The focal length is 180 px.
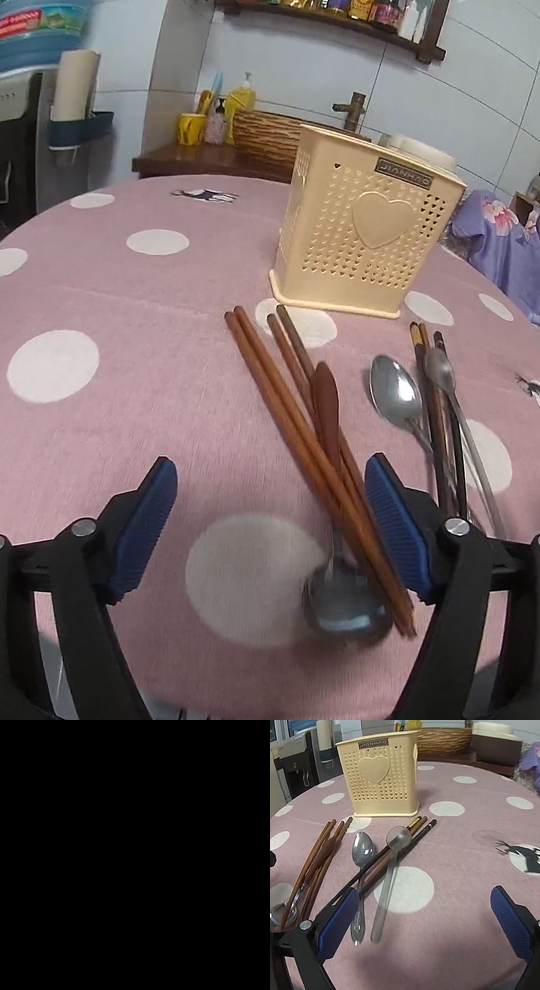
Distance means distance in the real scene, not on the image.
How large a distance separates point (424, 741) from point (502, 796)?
0.530 m

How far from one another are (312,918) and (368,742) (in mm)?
268

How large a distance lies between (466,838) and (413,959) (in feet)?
0.629

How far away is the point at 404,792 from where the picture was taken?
29.7 centimetres

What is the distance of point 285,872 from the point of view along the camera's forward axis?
24.4 cm

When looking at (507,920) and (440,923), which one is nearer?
(507,920)

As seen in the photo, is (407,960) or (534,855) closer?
(407,960)

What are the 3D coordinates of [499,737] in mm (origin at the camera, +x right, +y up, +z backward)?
(360, 454, -495)

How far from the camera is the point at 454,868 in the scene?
8.59 inches

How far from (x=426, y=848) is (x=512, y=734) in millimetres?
666

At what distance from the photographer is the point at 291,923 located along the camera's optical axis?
0.568ft

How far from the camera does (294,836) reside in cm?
32.6

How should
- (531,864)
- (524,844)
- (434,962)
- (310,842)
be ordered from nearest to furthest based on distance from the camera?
1. (434,962)
2. (531,864)
3. (524,844)
4. (310,842)

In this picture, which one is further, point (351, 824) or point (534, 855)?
point (351, 824)

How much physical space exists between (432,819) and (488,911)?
19.8cm

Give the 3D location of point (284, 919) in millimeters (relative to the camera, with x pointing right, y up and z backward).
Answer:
(-142, -77, -159)

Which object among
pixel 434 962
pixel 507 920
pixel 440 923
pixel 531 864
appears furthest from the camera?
pixel 531 864

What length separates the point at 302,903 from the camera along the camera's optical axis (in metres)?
0.195

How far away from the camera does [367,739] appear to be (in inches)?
9.23

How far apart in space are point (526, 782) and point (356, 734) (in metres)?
0.927

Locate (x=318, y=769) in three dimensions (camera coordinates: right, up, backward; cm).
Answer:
(-48.2, 44.5, -78.6)

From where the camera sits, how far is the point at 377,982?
0.415 feet

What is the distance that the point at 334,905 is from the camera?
0.287 ft
